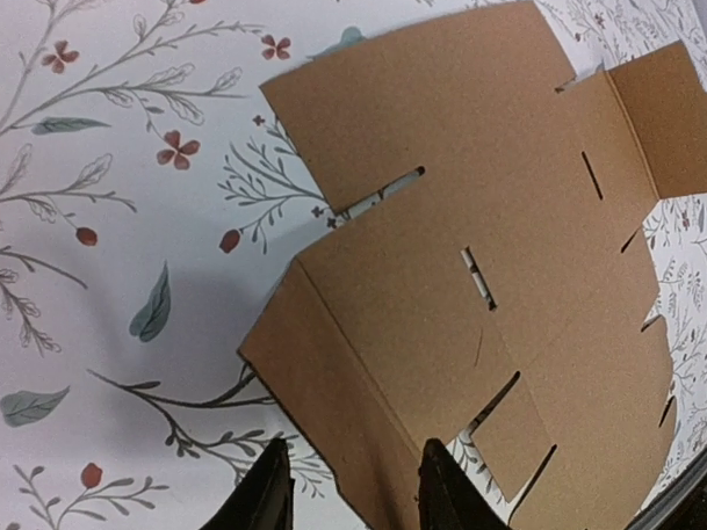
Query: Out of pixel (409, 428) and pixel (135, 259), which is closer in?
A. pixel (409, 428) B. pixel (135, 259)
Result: B. pixel (135, 259)
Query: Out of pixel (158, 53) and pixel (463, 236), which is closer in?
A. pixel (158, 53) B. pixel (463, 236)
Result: A. pixel (158, 53)
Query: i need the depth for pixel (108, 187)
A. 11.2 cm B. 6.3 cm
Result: A. 11.2 cm
